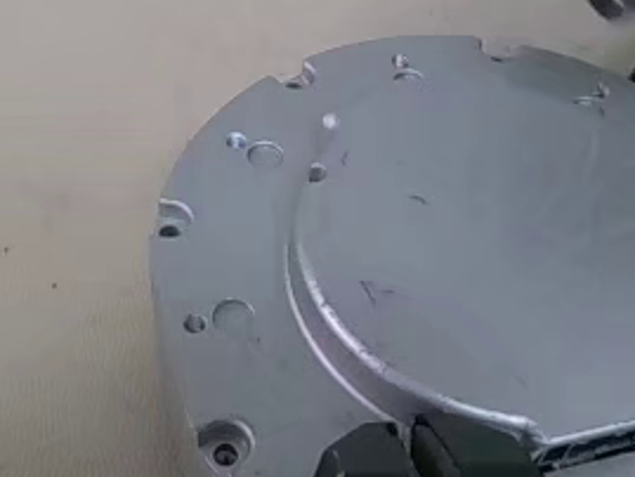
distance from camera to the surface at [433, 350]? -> 11.1cm
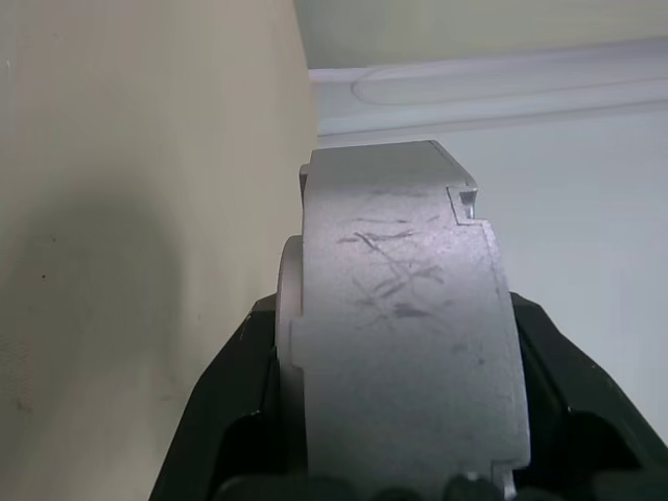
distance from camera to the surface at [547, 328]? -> 7.3cm
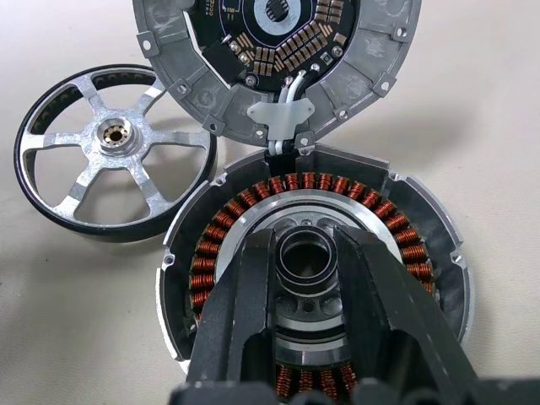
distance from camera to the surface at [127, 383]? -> 11.7cm
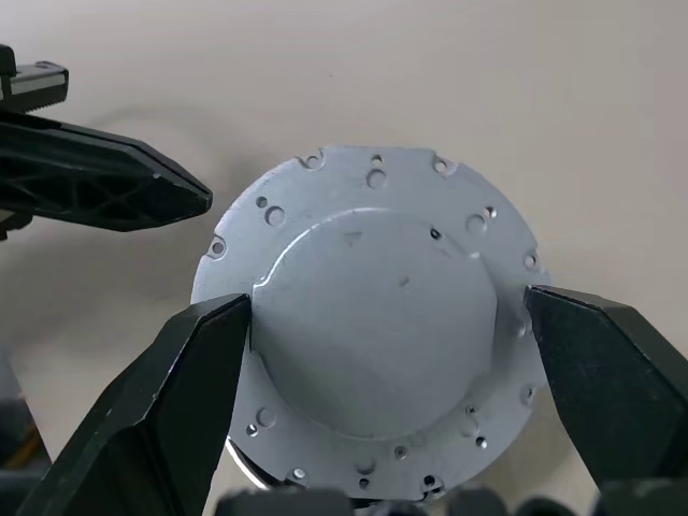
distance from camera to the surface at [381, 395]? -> 9.4cm
